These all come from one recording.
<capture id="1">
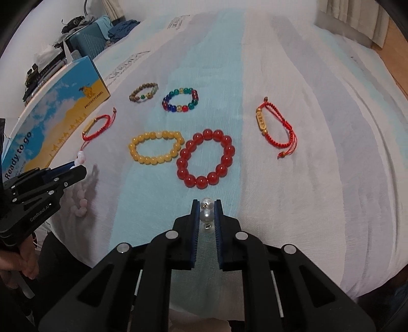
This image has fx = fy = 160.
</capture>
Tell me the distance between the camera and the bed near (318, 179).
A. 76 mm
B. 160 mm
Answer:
B. 160 mm
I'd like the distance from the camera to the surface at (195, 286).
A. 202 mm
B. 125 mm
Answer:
B. 125 mm
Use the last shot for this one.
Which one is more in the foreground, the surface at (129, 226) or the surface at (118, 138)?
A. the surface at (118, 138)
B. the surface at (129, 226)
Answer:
B. the surface at (129, 226)
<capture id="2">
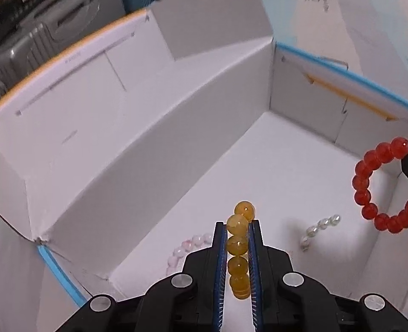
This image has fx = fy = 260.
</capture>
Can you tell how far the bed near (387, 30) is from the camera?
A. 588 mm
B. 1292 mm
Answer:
A. 588 mm
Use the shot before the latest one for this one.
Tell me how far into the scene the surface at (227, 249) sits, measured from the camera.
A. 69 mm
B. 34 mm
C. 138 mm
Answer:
A. 69 mm
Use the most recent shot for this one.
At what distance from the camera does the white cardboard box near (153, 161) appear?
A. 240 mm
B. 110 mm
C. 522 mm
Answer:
A. 240 mm
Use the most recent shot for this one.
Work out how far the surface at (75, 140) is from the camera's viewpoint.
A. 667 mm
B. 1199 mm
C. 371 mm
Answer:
C. 371 mm
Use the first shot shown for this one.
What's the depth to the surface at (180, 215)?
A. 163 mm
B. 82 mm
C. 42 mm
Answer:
A. 163 mm
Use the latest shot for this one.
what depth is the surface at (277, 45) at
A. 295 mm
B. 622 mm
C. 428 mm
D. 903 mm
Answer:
A. 295 mm
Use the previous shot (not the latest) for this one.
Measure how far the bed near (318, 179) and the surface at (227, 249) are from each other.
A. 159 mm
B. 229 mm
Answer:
A. 159 mm
